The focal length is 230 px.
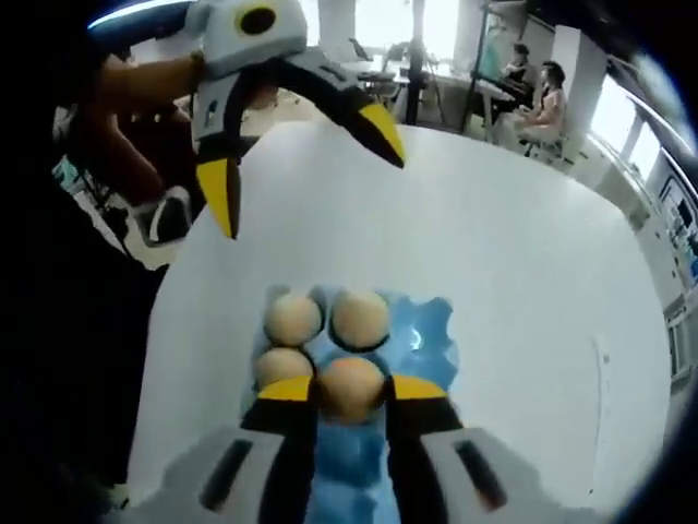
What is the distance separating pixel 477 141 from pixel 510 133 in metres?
1.570

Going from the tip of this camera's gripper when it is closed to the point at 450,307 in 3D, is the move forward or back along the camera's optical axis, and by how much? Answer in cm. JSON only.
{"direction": "forward", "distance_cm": 3.6}

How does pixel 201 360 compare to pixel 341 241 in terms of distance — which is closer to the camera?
pixel 201 360

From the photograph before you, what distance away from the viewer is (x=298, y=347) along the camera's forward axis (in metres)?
0.145

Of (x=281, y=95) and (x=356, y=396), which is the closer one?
(x=356, y=396)

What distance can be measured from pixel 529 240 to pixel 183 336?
43.1cm

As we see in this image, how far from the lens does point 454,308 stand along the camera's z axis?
195 mm

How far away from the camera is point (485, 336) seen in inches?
7.00

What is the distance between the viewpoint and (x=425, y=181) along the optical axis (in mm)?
302

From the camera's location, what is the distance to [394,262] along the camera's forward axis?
0.223 metres

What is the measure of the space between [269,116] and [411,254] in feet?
10.964

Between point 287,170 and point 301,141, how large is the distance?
11.0cm

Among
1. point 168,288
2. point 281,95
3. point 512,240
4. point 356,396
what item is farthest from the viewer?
point 281,95

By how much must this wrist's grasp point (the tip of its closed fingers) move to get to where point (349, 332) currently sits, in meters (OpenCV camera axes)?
(-0.013, -0.014, 0.018)

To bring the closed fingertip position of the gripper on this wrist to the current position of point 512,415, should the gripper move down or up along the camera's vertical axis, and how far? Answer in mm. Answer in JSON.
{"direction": "down", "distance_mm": 74}

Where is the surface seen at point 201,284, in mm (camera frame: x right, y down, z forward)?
(-165, 17, 212)

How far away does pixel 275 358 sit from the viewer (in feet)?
0.406

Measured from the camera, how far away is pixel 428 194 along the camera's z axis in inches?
11.19

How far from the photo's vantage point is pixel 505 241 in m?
0.241

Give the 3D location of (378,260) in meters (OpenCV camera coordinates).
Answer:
(0.027, -0.008, 0.225)

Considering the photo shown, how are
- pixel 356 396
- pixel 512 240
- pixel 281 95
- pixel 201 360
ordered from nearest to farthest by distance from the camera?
pixel 356 396, pixel 201 360, pixel 512 240, pixel 281 95

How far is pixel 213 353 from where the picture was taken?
17.2 centimetres

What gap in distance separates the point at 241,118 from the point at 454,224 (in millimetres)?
247

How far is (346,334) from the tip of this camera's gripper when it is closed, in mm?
27

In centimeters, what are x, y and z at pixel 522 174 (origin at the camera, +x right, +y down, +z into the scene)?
(35.2, -19.5, 34.5)

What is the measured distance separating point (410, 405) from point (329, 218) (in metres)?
0.220

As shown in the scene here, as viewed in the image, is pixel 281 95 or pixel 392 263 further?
pixel 281 95
